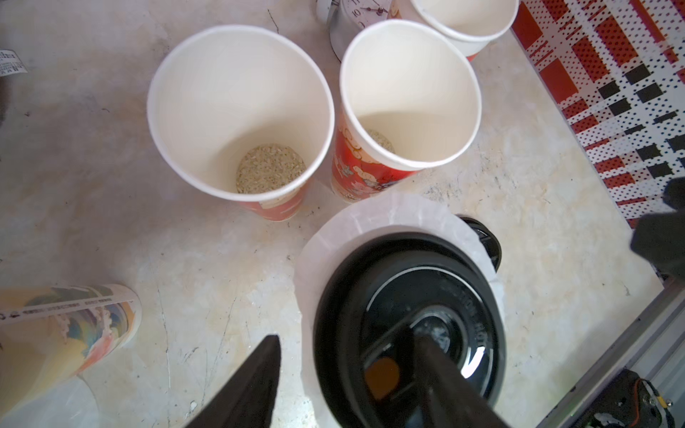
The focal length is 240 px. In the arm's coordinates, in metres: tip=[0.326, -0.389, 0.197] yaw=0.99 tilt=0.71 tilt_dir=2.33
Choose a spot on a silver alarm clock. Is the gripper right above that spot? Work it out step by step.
Silver alarm clock: pixel (348, 16)
Spot straight below the gripper: (346, 347)
Gap right in the image ≈ 0.028 m
Gap up in the image ≈ 0.302 m
Image right, in the arm's axes = (cos(yaw), sin(yaw)) = (cos(0.99), sin(0.99)) = (0.549, 0.836)
Image up, in the arm's axes = (-sin(yaw), cos(yaw)) = (-0.836, 0.549)
Move = gap right × image right + gap up × image up = 0.028 × (0.549, 0.836) + 0.302 × (-0.836, 0.549) = (-0.237, 0.189) m
Goal = tip + move = (0.326, -0.389) + (-0.237, 0.189) = (0.089, -0.200) m
Length of the move = √((-0.237)² + 0.189²) = 0.303 m
Lined up (within 0.02 m)? 0.303 ≥ 0.02, so no
